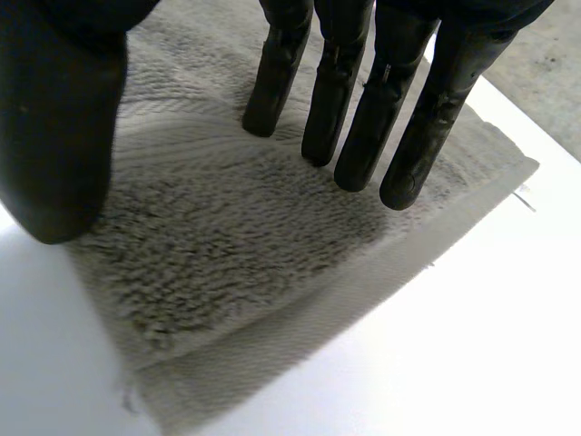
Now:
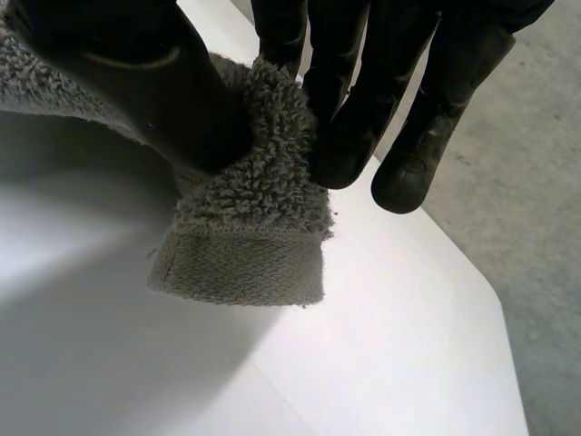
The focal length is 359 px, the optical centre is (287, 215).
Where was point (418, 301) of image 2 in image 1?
out of view
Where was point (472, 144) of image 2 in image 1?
out of view
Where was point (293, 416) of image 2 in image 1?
out of view
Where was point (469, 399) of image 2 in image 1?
out of view
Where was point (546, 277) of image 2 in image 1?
out of view
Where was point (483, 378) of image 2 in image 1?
out of view
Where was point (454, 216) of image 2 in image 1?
out of view
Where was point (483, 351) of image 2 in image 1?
out of view
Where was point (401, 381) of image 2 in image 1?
out of view
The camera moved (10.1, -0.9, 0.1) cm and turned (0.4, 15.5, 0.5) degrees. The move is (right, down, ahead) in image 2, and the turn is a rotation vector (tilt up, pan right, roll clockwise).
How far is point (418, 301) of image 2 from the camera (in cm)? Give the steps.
Same point in image 1: out of view, so can't triangulate
Depth by eye ≈ 39.3 cm
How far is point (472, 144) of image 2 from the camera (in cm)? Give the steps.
Same point in image 1: out of view, so can't triangulate
Depth by eye ≈ 60.9 cm
